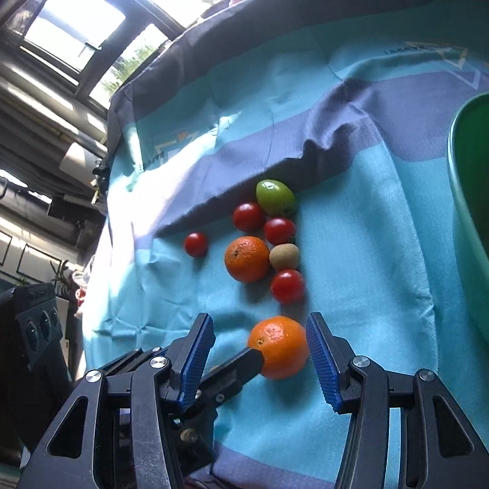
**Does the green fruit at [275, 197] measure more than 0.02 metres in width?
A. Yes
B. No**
A.

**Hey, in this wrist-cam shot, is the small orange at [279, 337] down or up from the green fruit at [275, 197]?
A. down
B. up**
A.

